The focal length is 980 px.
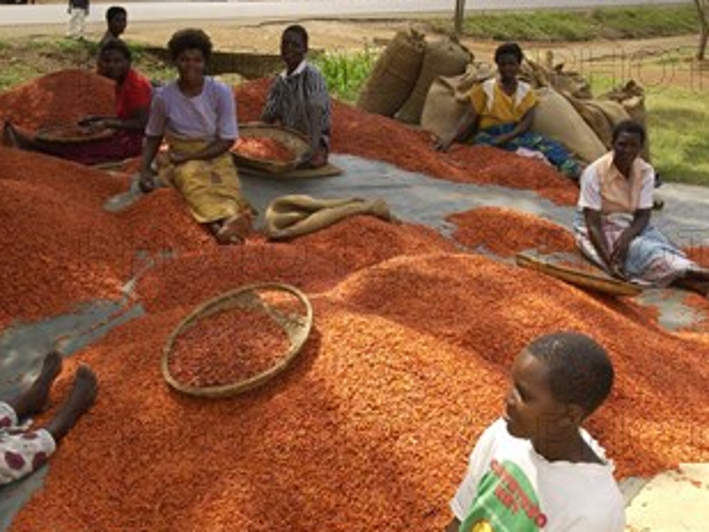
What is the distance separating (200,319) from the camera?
3.25m

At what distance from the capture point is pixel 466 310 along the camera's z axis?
3.47 meters

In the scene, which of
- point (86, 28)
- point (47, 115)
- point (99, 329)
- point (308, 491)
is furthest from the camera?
point (86, 28)

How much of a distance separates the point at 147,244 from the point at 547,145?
3.27m

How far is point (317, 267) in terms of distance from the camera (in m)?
4.02

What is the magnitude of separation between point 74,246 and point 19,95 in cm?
320

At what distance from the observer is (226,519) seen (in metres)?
2.52

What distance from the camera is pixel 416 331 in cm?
315

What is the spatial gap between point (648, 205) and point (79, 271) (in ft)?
8.70

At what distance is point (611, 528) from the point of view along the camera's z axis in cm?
182

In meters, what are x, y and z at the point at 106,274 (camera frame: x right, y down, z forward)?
(-1.06, 0.03, 4.13)

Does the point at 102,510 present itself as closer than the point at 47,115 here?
Yes

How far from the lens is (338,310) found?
10.5 feet

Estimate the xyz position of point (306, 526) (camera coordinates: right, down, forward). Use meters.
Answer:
(-0.13, 0.68, 2.51)

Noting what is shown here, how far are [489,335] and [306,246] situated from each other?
1351mm

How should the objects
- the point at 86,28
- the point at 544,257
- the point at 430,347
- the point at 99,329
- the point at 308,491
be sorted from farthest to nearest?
the point at 86,28 → the point at 544,257 → the point at 99,329 → the point at 430,347 → the point at 308,491

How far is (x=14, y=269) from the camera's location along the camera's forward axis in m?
4.00

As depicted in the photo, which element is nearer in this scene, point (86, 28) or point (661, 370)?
point (661, 370)

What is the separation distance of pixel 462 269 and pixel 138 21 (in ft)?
60.8

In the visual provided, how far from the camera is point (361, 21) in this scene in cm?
2402

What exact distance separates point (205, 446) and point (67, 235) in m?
1.83

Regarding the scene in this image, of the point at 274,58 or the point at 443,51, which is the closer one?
the point at 443,51

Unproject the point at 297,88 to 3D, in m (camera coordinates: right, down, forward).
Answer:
(-0.36, -1.10, 6.07)
